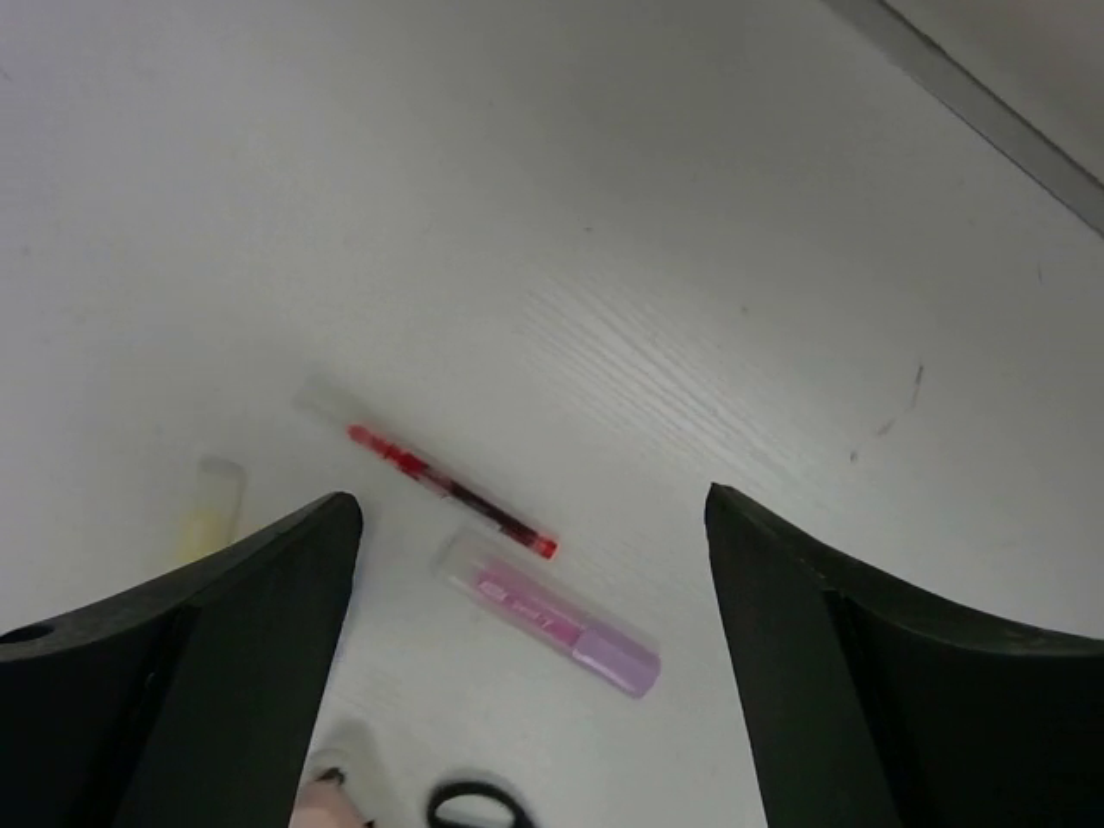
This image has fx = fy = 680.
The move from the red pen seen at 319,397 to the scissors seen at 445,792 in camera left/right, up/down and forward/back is 2.3 inches right, 7.6 inches down and 0.2 inches forward.
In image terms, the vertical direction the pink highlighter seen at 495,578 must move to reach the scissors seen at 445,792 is down.
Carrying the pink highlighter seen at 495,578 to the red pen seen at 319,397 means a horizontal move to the left in the frame.
